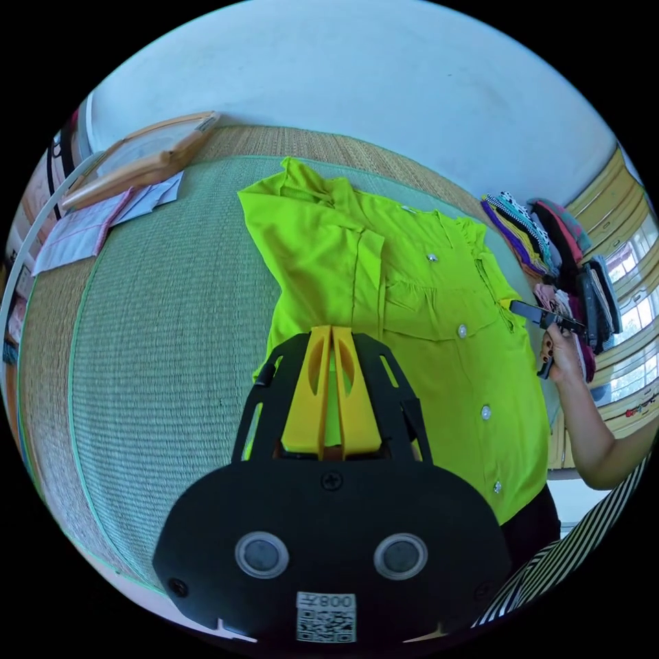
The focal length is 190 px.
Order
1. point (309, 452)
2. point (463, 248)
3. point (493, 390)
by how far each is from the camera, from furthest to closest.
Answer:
point (463, 248) → point (493, 390) → point (309, 452)

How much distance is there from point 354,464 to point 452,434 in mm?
249

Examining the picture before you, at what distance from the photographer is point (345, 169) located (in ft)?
1.19

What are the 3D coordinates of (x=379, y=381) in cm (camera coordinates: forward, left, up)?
(8.5, -2.1, -2.1)

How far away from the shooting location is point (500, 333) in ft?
1.06

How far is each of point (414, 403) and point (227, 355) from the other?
0.585 feet

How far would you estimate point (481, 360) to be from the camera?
27.7cm

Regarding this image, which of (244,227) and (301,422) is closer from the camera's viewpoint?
(301,422)

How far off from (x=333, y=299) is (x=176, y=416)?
21.0 centimetres

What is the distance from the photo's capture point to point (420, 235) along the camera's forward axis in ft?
1.10

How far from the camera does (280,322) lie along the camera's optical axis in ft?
0.62

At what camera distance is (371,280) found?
0.24 meters

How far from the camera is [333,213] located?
0.810ft

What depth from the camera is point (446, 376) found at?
241mm

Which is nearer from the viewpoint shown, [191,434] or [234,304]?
[191,434]

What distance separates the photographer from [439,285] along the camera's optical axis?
29.8 centimetres

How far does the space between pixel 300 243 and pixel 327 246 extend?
0.04m

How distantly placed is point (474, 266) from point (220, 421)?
1.792ft

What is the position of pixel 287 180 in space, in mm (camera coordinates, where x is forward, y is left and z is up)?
(222, 64, 223)

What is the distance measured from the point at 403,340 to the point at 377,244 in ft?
0.46

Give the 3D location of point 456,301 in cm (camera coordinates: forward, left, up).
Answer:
(30.0, -22.1, 6.1)

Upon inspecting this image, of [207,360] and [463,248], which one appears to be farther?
[463,248]

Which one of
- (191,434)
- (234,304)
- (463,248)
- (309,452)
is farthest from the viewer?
(463,248)
